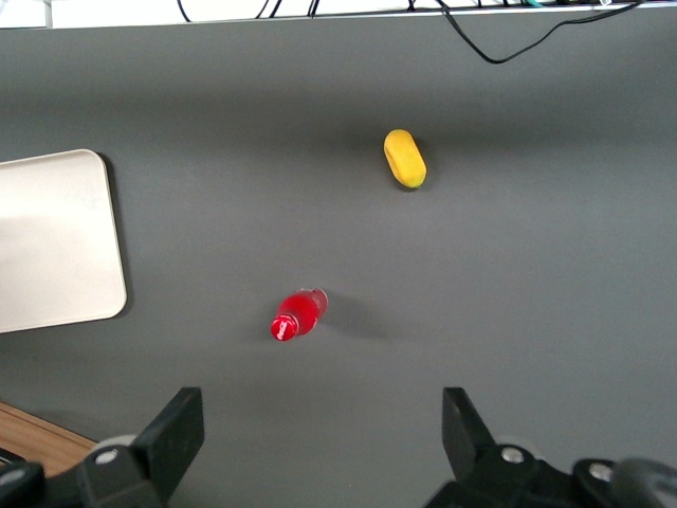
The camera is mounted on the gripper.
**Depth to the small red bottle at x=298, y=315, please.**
0.510 m

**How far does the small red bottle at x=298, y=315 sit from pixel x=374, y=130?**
0.305 m

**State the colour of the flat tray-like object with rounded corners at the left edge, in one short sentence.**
It is a pale off-white.

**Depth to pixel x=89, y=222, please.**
0.669 m

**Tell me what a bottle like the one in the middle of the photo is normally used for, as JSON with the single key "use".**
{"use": "holding liquid"}

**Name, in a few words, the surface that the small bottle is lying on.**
The grey surface

